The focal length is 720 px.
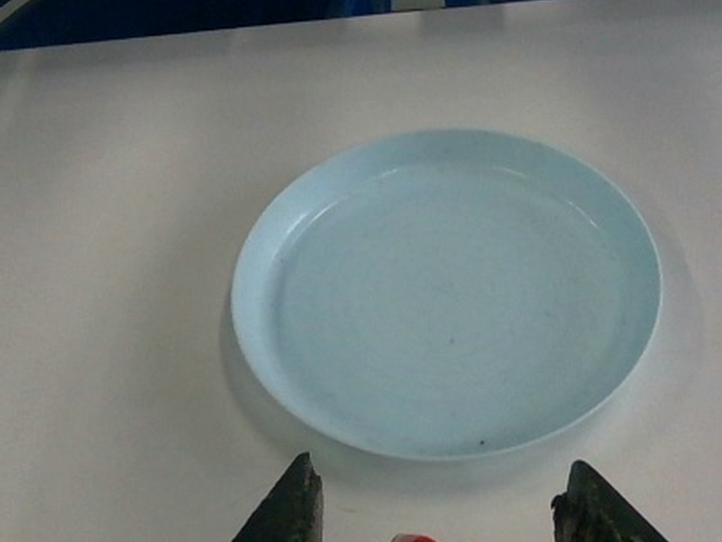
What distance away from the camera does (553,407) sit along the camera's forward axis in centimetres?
28.4

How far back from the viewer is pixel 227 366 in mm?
324

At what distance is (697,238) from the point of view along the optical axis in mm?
340

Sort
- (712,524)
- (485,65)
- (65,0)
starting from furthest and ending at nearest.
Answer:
(65,0) > (485,65) > (712,524)

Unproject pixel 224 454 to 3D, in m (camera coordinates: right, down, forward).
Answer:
(-0.056, 0.076, 0.295)

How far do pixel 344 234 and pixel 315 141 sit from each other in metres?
0.08

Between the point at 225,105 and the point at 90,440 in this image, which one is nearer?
the point at 90,440

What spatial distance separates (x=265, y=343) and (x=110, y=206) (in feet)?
0.49

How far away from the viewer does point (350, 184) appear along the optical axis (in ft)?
1.25

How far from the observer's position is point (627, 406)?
28.6cm

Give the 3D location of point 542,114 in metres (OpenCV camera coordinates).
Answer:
(0.104, -0.088, 0.414)

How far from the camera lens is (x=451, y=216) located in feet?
1.19

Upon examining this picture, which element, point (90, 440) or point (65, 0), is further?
point (65, 0)

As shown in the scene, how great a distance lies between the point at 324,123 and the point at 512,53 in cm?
12.8

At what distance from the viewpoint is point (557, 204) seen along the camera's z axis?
1.178 feet

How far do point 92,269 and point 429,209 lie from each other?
0.18m

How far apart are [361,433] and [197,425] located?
0.07 metres

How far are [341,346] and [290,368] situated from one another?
2.5 centimetres

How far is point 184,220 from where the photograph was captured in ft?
1.29

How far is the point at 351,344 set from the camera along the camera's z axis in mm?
319

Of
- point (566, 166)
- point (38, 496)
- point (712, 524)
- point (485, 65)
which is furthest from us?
point (485, 65)

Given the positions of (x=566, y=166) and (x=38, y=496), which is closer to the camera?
(x=38, y=496)

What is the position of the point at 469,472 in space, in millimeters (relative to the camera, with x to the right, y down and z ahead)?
(42, 79, 275)
